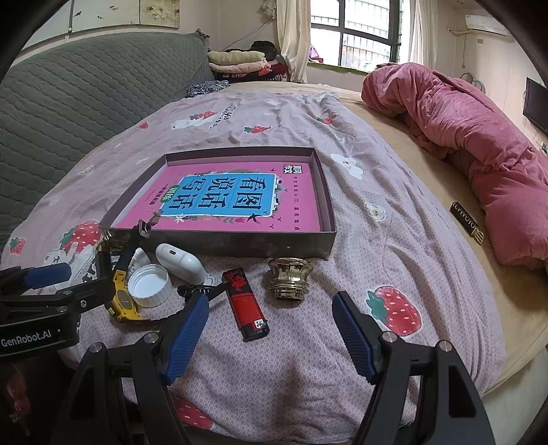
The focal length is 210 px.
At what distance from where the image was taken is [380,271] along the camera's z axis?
0.686 ft

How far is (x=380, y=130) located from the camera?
592 millimetres

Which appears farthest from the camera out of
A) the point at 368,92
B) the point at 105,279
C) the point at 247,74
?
the point at 247,74

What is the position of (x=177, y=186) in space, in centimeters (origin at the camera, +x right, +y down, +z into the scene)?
(-16.2, -9.2, 32.7)

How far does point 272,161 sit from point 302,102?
22.42 inches

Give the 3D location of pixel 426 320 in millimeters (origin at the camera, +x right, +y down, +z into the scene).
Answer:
(168, 89, 170)

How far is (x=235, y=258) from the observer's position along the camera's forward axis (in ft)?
0.75

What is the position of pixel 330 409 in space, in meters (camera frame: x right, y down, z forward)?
(0.048, 0.139, 0.125)

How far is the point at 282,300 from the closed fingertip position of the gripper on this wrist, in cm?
6.8

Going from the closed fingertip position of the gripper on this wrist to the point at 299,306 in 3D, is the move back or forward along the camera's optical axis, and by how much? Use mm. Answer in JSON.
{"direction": "forward", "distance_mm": 59}

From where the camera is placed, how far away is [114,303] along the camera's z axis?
15.6 cm

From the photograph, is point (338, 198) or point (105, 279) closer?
point (105, 279)

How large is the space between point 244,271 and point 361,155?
1.197 ft

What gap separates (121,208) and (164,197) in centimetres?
7.7

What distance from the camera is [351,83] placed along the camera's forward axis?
2.11m

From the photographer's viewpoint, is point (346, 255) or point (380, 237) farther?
point (380, 237)

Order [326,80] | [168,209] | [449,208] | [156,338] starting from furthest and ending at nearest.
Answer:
[326,80] > [449,208] > [168,209] > [156,338]

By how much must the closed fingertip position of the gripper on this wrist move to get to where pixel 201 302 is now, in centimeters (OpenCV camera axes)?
(-4.0, -0.2, -2.2)

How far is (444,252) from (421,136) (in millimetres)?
596

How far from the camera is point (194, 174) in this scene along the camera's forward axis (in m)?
0.35

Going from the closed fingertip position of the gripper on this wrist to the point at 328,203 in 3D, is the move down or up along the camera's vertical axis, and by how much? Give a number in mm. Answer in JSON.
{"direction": "up", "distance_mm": 79}

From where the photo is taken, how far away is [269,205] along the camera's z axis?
0.28 meters

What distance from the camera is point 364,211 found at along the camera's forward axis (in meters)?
0.28

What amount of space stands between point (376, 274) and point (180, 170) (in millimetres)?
375

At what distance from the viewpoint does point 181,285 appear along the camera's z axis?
202mm

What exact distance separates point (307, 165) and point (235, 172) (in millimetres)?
128

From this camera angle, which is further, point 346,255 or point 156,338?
point 346,255
